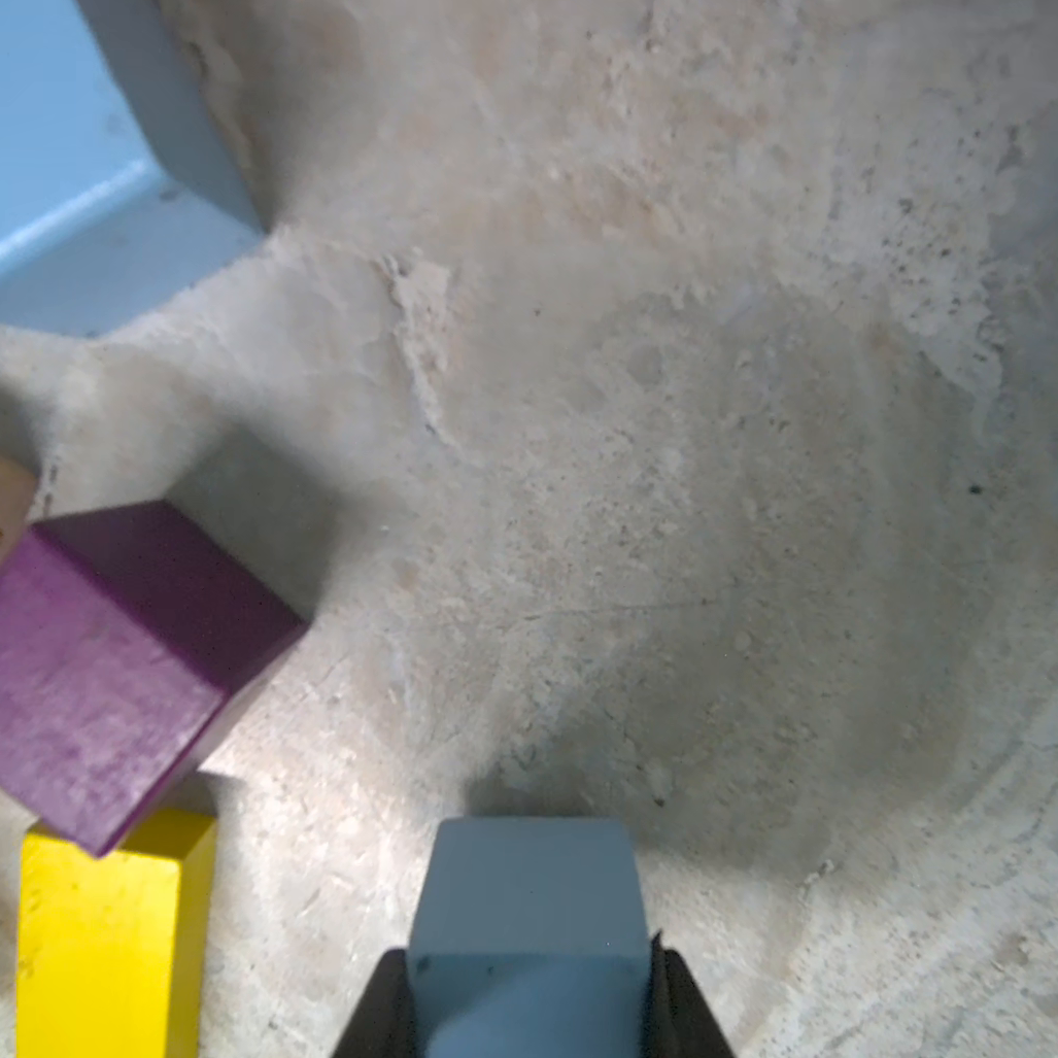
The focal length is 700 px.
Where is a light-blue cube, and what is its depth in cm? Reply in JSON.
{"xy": [529, 937], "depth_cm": 8.4}
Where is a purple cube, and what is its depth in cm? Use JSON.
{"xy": [109, 658], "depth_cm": 8.3}
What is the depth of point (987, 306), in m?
0.101
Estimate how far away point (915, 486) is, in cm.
10.7
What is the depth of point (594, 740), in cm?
11.5
